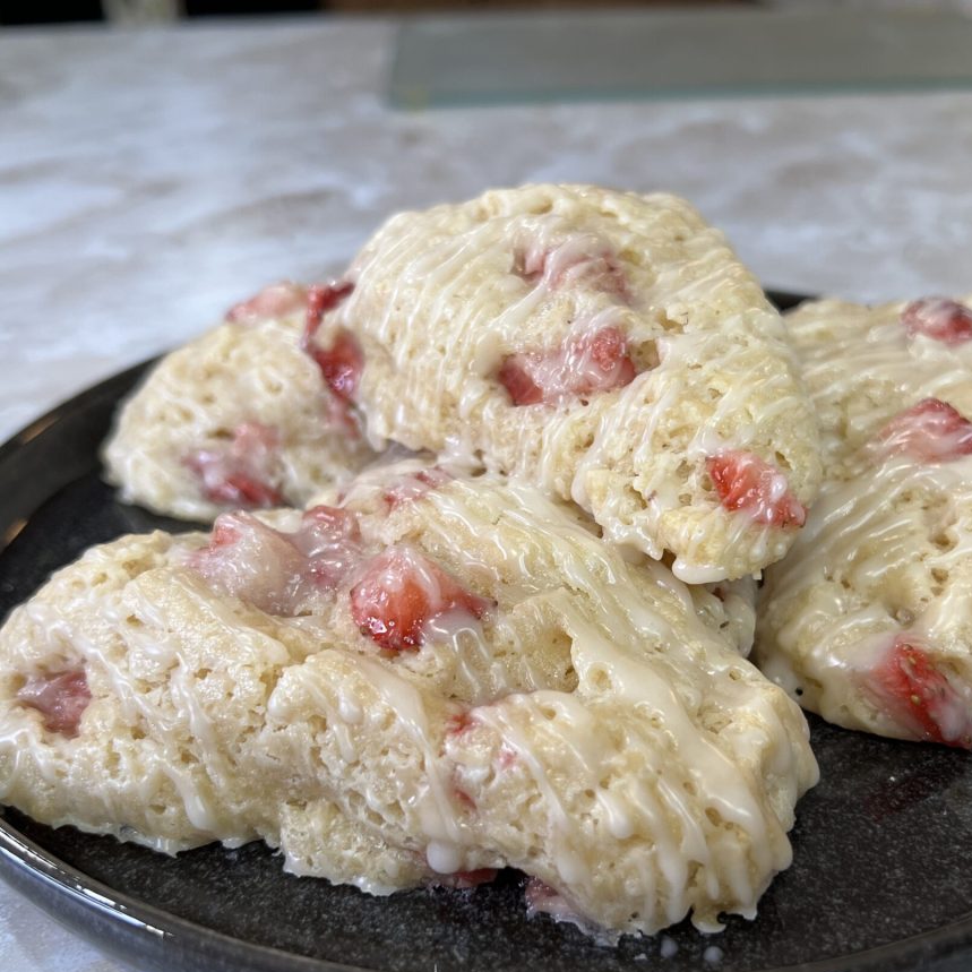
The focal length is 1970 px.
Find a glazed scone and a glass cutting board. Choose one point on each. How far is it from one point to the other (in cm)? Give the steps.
Glazed scone: at (591, 367), depth: about 36.1 cm
Glass cutting board: at (719, 53), depth: about 86.5 cm
Gap in the image plane: about 20.1 cm
Depth gap = 86.5 - 36.1 = 50.4 cm
Total distance = sqrt(gap in the image plane^2 + depth gap^2) = sqrt(20.1^2 + 50.4^2) = 54.3 cm
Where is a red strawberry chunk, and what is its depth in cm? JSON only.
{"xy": [280, 560], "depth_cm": 35.1}
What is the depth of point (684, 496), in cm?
34.8
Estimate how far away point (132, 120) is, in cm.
81.2
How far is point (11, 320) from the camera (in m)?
0.601
